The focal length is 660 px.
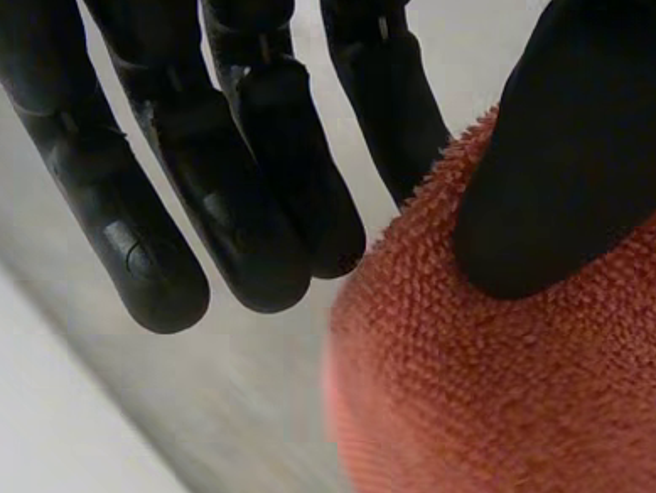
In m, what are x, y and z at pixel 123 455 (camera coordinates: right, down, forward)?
(-0.194, 0.198, 0.613)

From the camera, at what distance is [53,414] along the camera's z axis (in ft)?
2.059

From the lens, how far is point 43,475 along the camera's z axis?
577mm

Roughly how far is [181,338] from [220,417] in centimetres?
9.1

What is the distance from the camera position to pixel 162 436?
62.7 centimetres

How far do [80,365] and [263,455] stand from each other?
234 millimetres

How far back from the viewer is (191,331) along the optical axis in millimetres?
646

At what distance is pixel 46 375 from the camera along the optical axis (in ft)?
2.167

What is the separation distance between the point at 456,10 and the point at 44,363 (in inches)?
20.72

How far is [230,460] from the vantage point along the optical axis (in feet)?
1.936

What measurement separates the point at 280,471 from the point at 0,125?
56.1 cm

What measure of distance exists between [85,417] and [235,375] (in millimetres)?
159

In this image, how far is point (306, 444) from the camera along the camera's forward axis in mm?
563

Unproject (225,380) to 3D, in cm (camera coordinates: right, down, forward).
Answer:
(-9.7, 12.7, 61.5)

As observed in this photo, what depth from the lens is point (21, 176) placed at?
2.595 ft

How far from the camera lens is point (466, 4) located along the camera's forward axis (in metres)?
0.615

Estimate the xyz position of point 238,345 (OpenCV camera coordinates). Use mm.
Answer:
(-84, 94, 619)
